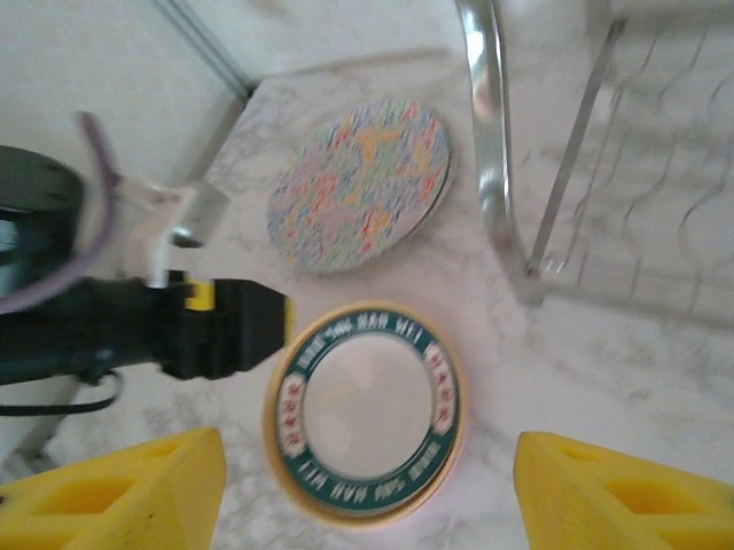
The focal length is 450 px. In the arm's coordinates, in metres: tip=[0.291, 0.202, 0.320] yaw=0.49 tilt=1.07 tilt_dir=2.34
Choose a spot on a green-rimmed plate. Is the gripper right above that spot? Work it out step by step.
Green-rimmed plate: pixel (362, 417)
Spot straight below the gripper: (556, 534)
Offset right in the picture ≈ -0.153 m
Offset up in the picture ≈ 0.101 m
Picture right, in the arm's axes = (cos(yaw), sin(yaw)) = (cos(0.49), sin(0.49)) = (0.882, 0.471)
Picture up, in the arm's axes = (-sin(yaw), cos(yaw)) = (-0.471, 0.882)
Move = offset right × picture right + offset up × picture up = -0.153 × (0.882, 0.471) + 0.101 × (-0.471, 0.882) = (-0.183, 0.017) m
Target = tip + move = (0.291, 0.202) + (-0.183, 0.017) = (0.108, 0.219) m
Length of the move = √((-0.183)² + 0.017²) = 0.184 m
Lined up (within 0.02 m)? 0.184 ≥ 0.02, so no
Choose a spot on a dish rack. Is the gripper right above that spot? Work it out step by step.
Dish rack: pixel (635, 232)
Spot straight below the gripper: (556, 534)
Offset right in the picture ≈ 0.114 m
Offset up in the picture ≈ 0.227 m
Picture right, in the arm's axes = (cos(yaw), sin(yaw)) = (cos(0.49), sin(0.49)) = (0.882, 0.471)
Picture up, in the arm's axes = (-sin(yaw), cos(yaw)) = (-0.471, 0.882)
Move = offset right × picture right + offset up × picture up = 0.114 × (0.882, 0.471) + 0.227 × (-0.471, 0.882) = (-0.006, 0.254) m
Target = tip + move = (0.291, 0.202) + (-0.006, 0.254) = (0.285, 0.456) m
Length of the move = √((-0.006)² + 0.254²) = 0.254 m
Lined up (within 0.02 m)? 0.254 ≥ 0.02, so no
